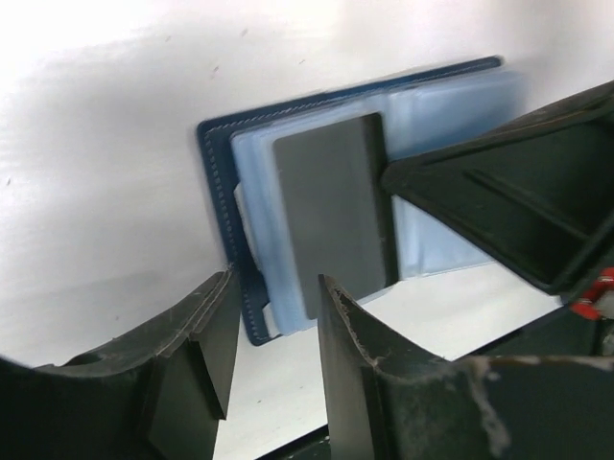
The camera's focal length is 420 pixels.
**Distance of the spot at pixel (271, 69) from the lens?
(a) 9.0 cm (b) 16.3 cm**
(b) 16.3 cm

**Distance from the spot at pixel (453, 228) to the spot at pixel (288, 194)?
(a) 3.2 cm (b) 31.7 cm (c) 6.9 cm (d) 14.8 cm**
(c) 6.9 cm

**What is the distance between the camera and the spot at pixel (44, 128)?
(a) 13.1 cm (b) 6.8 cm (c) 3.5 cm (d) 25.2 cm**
(a) 13.1 cm

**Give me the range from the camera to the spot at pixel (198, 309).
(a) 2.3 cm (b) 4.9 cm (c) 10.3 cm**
(c) 10.3 cm

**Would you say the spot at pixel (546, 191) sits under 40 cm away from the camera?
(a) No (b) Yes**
(b) Yes

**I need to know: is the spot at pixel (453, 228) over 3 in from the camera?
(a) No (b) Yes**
(b) Yes

